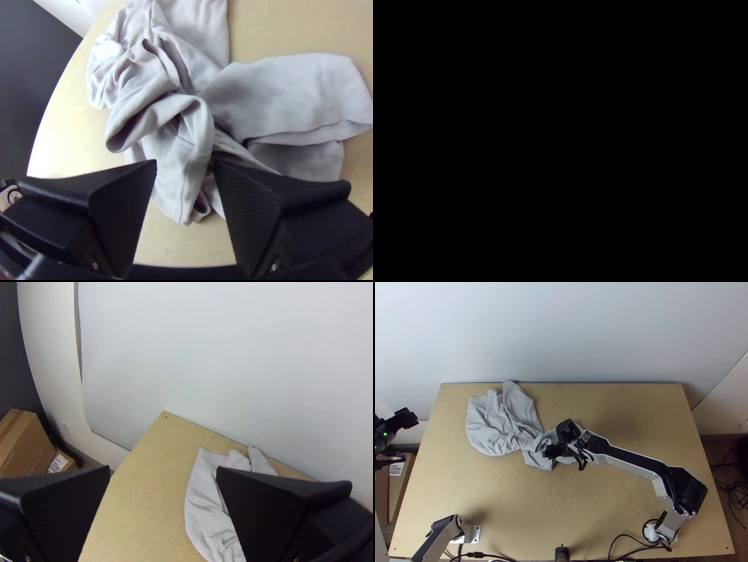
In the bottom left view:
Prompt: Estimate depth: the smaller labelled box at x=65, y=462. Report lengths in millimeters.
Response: Approximately 1054 mm.

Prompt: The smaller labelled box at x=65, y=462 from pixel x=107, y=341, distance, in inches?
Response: The distance is about 37.7 in.

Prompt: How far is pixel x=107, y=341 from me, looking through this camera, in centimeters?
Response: I'd say 53.9 cm.

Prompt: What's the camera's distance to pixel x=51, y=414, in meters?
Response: 1.085 m from the camera.

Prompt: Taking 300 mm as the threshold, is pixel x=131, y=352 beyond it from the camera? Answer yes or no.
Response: yes

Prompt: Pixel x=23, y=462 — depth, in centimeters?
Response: 70.1 cm or so.

